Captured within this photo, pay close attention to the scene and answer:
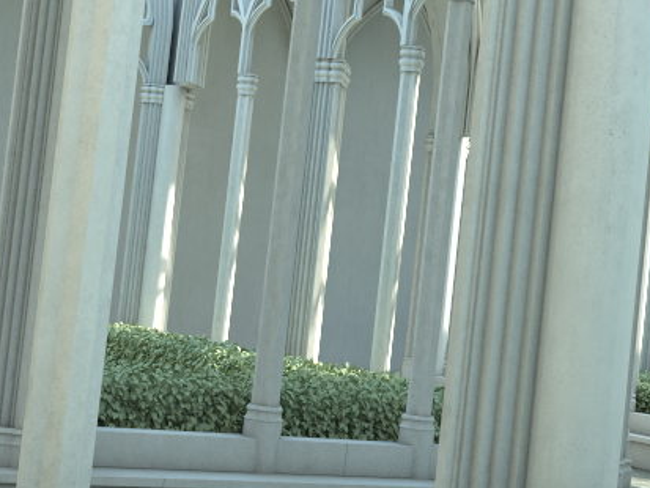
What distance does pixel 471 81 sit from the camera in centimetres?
2018

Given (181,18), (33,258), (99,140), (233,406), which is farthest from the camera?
(181,18)

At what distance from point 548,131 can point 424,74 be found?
2129cm

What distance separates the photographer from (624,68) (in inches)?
174

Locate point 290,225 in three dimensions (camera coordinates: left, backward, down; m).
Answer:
(0.24, -9.44, -0.12)

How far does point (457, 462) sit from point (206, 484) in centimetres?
451

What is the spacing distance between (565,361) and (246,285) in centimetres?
1946

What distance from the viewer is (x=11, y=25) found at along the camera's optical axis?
21.4m

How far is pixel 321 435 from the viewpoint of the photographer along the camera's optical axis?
1013cm

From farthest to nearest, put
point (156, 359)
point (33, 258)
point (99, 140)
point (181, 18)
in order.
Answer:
point (181, 18) → point (156, 359) → point (33, 258) → point (99, 140)

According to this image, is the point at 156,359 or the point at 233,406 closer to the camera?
the point at 233,406

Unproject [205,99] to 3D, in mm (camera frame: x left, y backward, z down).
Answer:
(2005, -23242, -2412)

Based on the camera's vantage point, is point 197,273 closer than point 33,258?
No

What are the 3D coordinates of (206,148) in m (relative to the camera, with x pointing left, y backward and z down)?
(1.98, -23.28, -1.60)

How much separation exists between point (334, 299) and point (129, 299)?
7214mm

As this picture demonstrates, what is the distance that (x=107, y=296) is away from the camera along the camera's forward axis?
386 cm

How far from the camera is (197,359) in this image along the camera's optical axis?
14250 mm

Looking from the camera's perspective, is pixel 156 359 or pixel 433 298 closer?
pixel 433 298

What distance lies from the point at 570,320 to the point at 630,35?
2.99 feet

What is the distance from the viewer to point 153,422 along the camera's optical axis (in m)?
9.58

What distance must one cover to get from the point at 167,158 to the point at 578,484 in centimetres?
1401

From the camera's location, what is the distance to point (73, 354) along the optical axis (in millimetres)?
3734

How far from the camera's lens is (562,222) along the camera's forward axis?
446cm
